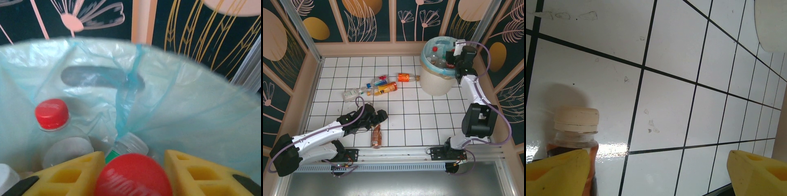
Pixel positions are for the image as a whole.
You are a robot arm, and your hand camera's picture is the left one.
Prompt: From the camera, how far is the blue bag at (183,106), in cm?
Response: 13.8

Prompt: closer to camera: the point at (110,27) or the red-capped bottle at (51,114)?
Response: red-capped bottle at (51,114)

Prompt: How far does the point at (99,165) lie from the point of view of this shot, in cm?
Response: 8.0

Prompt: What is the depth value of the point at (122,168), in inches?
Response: 2.6

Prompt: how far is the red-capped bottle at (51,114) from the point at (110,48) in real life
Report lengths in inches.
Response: 3.2

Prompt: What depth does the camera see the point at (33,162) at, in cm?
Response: 18.3

